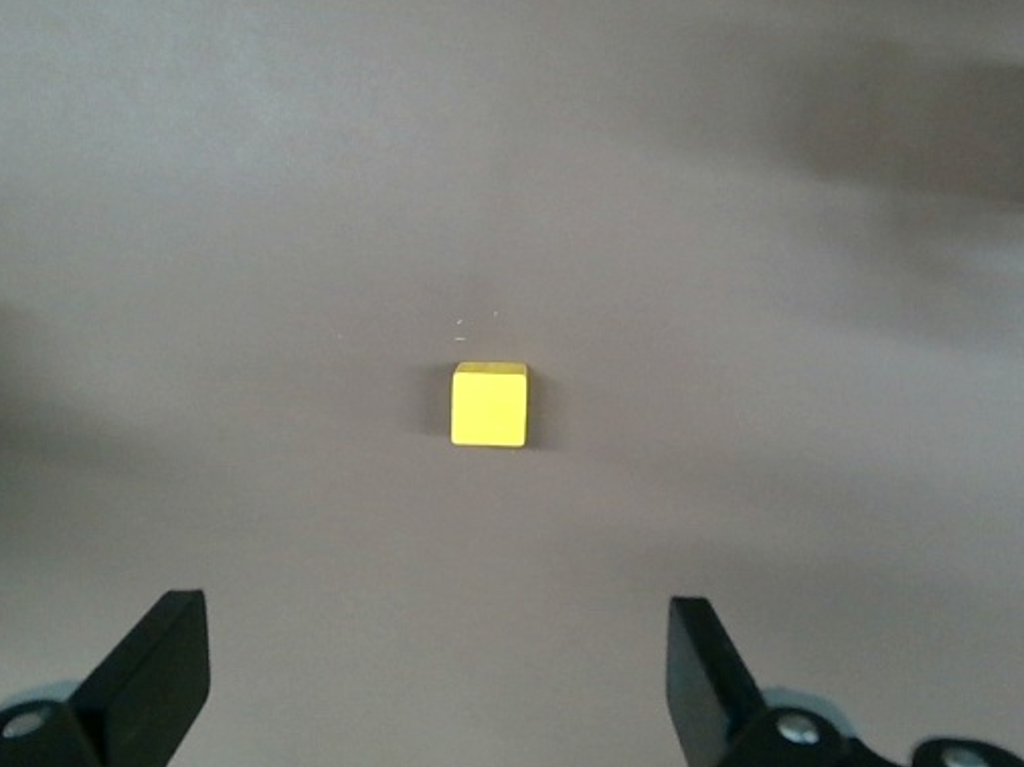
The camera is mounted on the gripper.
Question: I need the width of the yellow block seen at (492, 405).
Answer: It measures about 5.3 centimetres.

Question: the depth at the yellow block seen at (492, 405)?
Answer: The camera is 52.6 centimetres from the yellow block seen at (492, 405).

